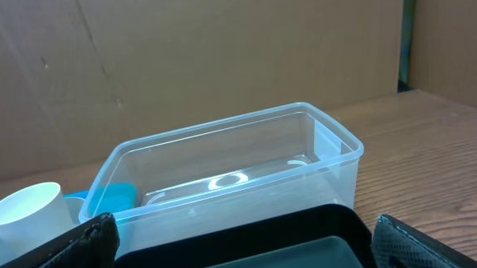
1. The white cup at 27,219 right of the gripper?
no
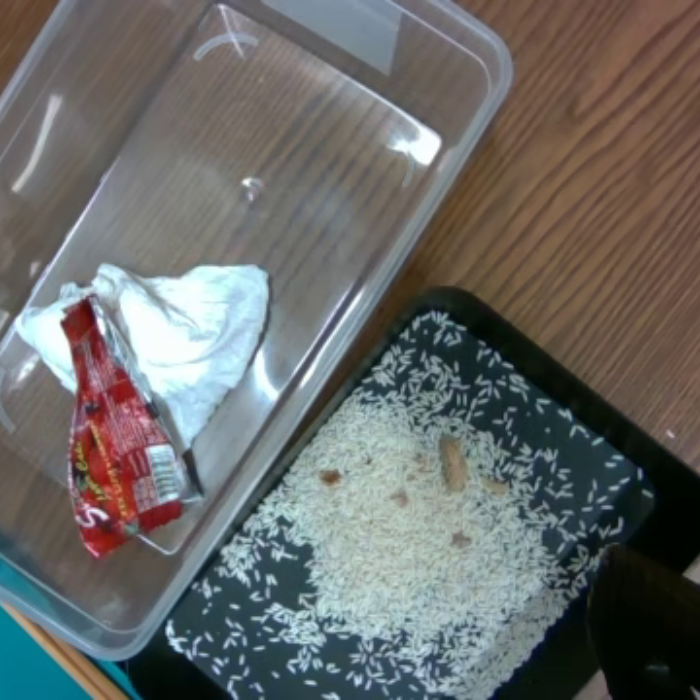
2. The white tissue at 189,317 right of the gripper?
no
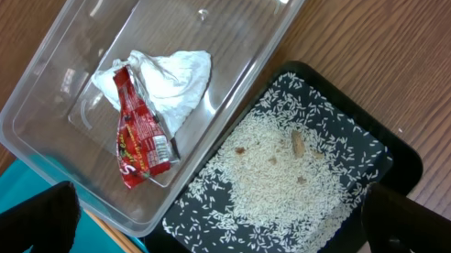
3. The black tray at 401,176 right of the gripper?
yes
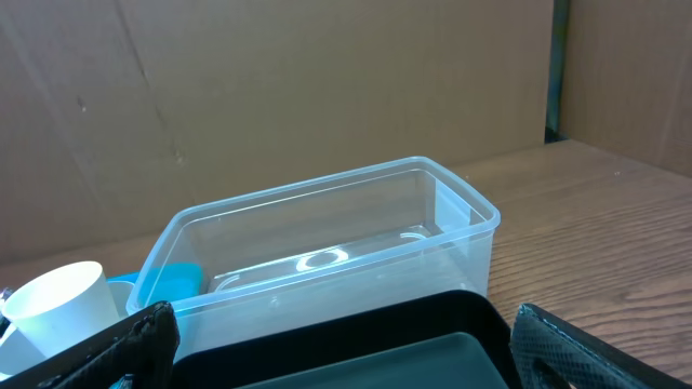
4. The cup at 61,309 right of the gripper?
no
